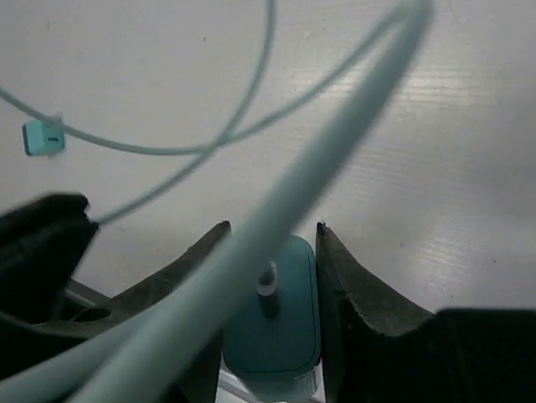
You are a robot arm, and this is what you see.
### Does the teal blocky plug at pixel column 43, row 138 have a width above 3.3 centimetres? True or false?
True.

### In the frame, which way do you look from the teal blocky plug at pixel column 43, row 138 to find the teal charger at pixel column 271, row 337: down or up?
Down.

### Answer right or left: where is the teal blocky plug at pixel column 43, row 138 relative to the teal charger at pixel column 271, row 337 in the photo?
Left.

### The teal blocky plug at pixel column 43, row 138 is where the teal charger at pixel column 271, row 337 needs to go. Does it have to move closer to the camera or farther from the camera?
Farther.

